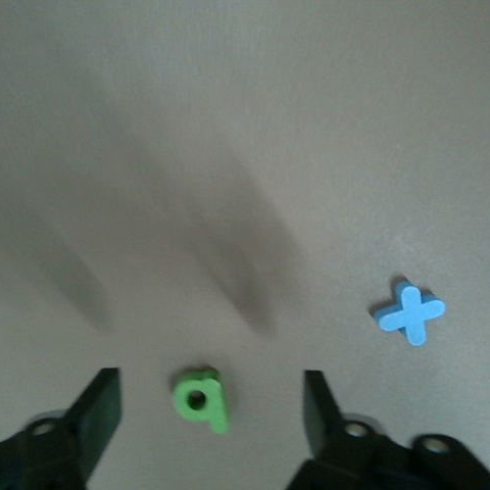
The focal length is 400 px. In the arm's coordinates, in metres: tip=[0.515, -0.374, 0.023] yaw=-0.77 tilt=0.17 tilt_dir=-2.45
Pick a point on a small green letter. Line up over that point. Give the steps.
Small green letter: at (199, 402)
Spot straight below the gripper: (216, 360)
Error right in the image ~ -0.010 m
Error up in the image ~ -0.025 m
Image right, in the arm's axes = (cos(yaw), sin(yaw)) = (cos(-0.77), sin(-0.77)) = (0.718, -0.696)
Image up, in the arm's axes = (-sin(yaw), cos(yaw)) = (0.696, 0.718)
Move = error right * image right + error up * image up = -0.010 * (0.718, -0.696) + (-0.025) * (0.696, 0.718) = (-0.025, -0.011) m
Goal = tip + move = (0.515, -0.374) + (-0.025, -0.011) = (0.490, -0.385) m
Length of the move = sqrt((-0.025)**2 + (-0.011)**2) = 0.027 m
Lined up to begin with (within 0.02 m)? 0.027 >= 0.02, so no
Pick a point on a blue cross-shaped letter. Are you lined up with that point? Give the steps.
Blue cross-shaped letter: at (408, 315)
Spot straight below the gripper: (216, 360)
Error right in the image ~ 0.088 m
Error up in the image ~ 0.026 m
Image right, in the arm's axes = (cos(yaw), sin(yaw)) = (cos(-0.77), sin(-0.77)) = (0.718, -0.696)
Image up, in the arm's axes = (-sin(yaw), cos(yaw)) = (0.696, 0.718)
Move = error right * image right + error up * image up = 0.088 * (0.718, -0.696) + 0.026 * (0.696, 0.718) = (0.081, -0.043) m
Goal = tip + move = (0.515, -0.374) + (0.081, -0.043) = (0.596, -0.417) m
Length of the move = sqrt(0.081**2 + (-0.043)**2) = 0.092 m
Lined up (within 0.02 m)? 0.092 >= 0.02, so no
